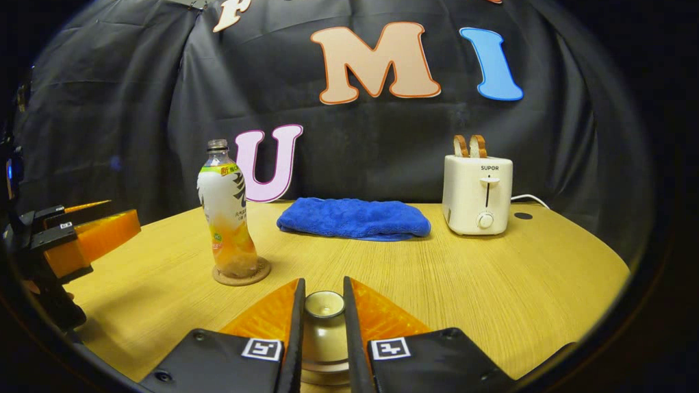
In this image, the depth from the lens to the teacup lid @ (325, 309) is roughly 120 mm.
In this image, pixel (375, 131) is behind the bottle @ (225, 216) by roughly 406 mm.
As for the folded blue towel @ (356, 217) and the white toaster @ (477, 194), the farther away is the folded blue towel.
